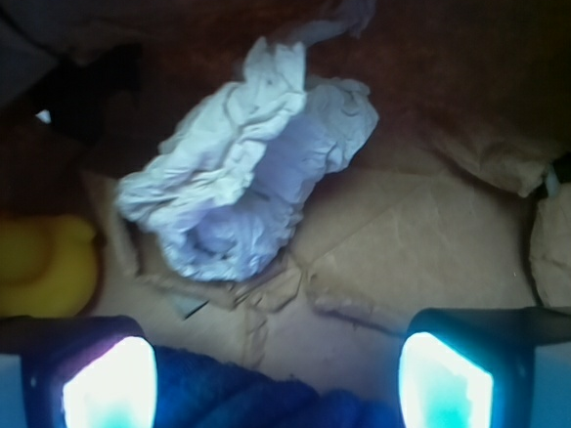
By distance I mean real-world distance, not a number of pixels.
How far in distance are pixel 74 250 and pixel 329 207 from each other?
80mm

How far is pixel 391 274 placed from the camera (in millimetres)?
102

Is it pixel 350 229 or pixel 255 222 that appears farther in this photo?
pixel 350 229

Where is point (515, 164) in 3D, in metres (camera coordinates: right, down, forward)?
(0.070, -0.015, 0.098)

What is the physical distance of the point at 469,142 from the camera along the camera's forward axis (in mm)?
107

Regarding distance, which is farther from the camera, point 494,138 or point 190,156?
point 494,138

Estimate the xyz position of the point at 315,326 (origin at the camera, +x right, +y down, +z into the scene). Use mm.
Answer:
(9, 33, 93)

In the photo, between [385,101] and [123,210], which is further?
[385,101]

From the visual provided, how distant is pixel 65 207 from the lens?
0.098 m

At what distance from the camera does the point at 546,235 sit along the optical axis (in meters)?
0.102

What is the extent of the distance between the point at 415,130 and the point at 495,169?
29 millimetres

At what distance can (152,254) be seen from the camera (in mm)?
86

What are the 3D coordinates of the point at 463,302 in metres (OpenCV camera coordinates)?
(0.055, 0.027, 0.099)

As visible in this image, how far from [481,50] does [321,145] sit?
57mm

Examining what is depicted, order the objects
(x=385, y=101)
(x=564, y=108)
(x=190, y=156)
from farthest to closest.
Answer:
1. (x=385, y=101)
2. (x=564, y=108)
3. (x=190, y=156)

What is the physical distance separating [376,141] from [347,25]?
0.161 feet

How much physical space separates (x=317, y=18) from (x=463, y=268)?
0.085 meters

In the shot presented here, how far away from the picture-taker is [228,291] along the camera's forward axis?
0.092 m

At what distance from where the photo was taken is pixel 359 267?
0.102m

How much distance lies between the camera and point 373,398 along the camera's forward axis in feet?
0.282

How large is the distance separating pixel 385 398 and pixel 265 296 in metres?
0.043

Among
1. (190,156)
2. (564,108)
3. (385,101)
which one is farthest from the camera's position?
(385,101)

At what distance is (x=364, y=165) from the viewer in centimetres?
11.7
